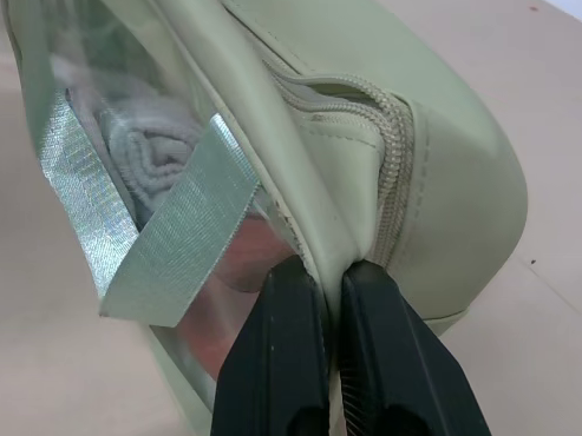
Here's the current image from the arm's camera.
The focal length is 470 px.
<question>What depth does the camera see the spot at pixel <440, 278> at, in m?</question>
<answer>Approximately 0.123 m</answer>
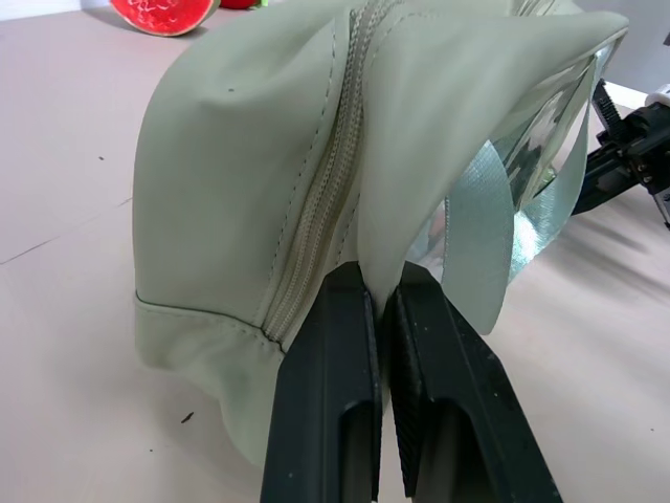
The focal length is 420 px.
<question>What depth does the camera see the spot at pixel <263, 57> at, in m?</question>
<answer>Approximately 0.099 m</answer>
